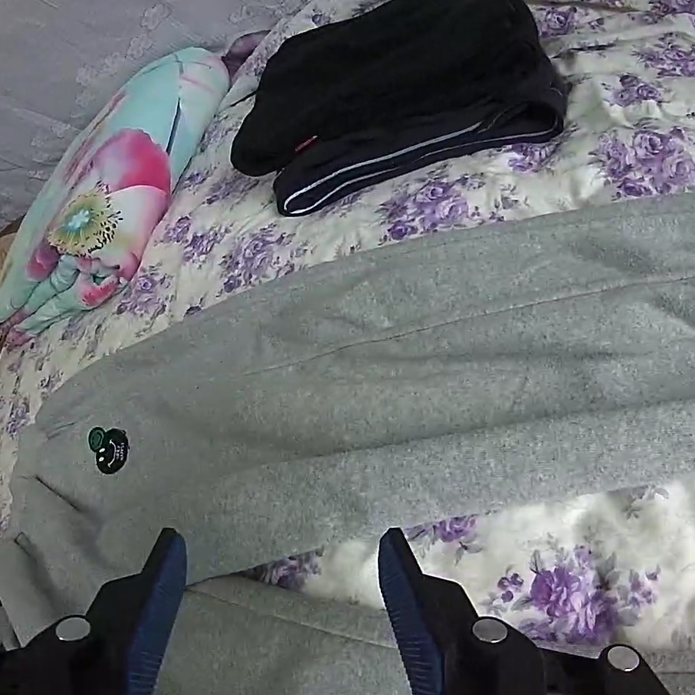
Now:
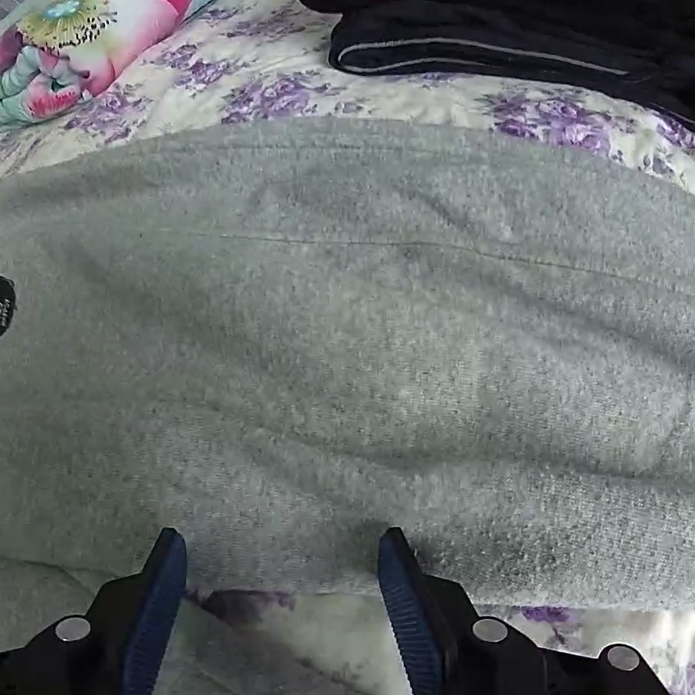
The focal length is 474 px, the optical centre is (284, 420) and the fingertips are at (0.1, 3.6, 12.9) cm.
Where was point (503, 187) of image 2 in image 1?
[377, 292]
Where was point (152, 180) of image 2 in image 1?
[195, 344]
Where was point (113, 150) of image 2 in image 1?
[166, 330]
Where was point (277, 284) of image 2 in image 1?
[273, 398]
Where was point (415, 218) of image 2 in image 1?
[338, 331]
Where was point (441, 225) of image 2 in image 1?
[352, 331]
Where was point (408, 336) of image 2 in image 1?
[340, 406]
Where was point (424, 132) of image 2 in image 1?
[337, 265]
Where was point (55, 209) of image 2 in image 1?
[141, 376]
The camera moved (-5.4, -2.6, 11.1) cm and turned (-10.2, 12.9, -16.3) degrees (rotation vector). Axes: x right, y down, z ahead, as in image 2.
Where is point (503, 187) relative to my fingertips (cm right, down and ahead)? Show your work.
Match in image 1: (377, 292)
Lens distortion: too large to triangulate
Depth: about 13.2 cm
Right of the camera: about 7.3 cm
Down from the camera: about -7.8 cm
From the fingertips = (right, down, depth) - fingertips = (7.3, -7.8, 13.2) - (0.1, 3.6, 12.9) = (7.2, -11.4, 0.3) cm
Between the fingers? no
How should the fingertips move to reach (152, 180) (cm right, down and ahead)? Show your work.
Match in image 1: (195, 344)
Lens distortion: too large to triangulate
Depth: about 20.4 cm
Right of the camera: about -6.5 cm
Down from the camera: about -11.8 cm
From the fingertips = (right, down, depth) - fingertips = (-6.5, -11.8, 20.4) - (0.1, 3.6, 12.9) = (-6.6, -15.4, 7.5) cm
Between the fingers? no
